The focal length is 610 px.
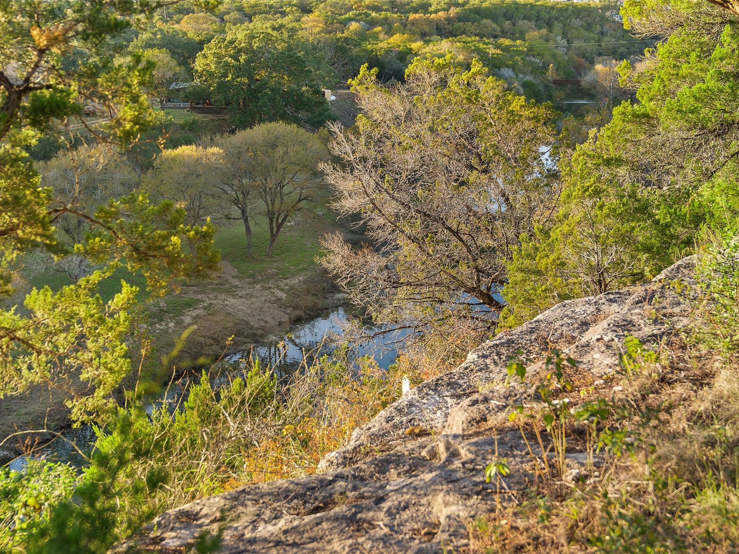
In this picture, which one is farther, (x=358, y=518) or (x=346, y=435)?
(x=346, y=435)

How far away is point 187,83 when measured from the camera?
46.0 meters

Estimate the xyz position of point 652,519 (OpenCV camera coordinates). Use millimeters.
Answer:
(1166, 998, 2485)

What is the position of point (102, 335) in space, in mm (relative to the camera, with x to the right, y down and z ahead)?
(-3340, 736, 7709)

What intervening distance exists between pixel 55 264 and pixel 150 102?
19.9 metres

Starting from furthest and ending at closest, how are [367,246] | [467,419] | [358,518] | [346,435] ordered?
[367,246] > [346,435] > [467,419] > [358,518]

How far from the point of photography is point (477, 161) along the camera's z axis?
1525 centimetres

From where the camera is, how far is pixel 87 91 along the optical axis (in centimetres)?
592

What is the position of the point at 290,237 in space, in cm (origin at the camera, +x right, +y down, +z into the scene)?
(-438, -220, 3417)

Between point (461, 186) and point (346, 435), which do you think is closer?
point (346, 435)

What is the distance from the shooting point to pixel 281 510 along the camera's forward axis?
3.45 meters

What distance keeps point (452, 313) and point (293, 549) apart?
38.7ft

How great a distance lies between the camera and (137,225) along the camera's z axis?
6.29 meters

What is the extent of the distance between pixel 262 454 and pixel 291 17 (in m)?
73.0

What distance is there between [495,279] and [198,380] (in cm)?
1169

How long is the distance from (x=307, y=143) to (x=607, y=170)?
20.9m

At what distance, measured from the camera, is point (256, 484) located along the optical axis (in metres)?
3.87

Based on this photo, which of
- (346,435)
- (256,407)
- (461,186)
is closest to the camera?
(346,435)

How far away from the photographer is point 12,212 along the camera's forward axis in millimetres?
5906

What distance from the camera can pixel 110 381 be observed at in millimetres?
7490

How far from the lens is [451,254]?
15183 millimetres

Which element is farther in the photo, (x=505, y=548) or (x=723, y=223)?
(x=723, y=223)

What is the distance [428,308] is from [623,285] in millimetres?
5317
